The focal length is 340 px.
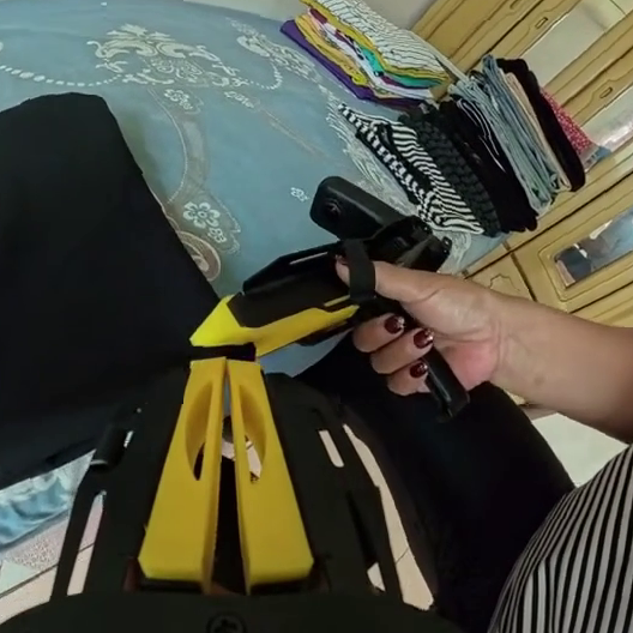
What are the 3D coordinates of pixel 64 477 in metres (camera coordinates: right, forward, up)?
(-0.161, 0.159, -0.103)

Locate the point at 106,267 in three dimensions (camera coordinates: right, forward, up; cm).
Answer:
(-16.5, 23.5, 4.5)

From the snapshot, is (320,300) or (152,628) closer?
(152,628)

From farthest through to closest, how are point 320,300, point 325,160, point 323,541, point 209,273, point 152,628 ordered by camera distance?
point 325,160 > point 209,273 > point 320,300 > point 323,541 > point 152,628

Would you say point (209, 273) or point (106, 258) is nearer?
point (106, 258)

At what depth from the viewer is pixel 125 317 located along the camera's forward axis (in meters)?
0.225

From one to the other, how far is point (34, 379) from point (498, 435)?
16.76 inches

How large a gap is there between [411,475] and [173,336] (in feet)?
0.976

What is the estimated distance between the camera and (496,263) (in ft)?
5.178

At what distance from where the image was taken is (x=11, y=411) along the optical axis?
14.9 centimetres

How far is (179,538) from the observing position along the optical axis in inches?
2.13

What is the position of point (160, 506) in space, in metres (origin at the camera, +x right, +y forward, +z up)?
(-0.033, 0.060, -0.041)

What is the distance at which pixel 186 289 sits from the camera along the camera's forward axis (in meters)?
0.258

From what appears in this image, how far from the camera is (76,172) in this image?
25.1 centimetres

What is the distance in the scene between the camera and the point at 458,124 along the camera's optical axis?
0.803 metres

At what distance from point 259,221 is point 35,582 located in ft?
2.629

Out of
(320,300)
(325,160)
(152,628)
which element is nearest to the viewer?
(152,628)

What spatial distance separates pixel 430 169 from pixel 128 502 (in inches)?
36.55

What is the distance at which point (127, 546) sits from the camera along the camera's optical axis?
49mm

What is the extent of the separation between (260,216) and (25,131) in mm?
284

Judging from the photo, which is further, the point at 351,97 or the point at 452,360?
the point at 351,97

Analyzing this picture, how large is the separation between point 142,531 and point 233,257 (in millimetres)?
301

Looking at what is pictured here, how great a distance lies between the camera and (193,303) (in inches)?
10.06
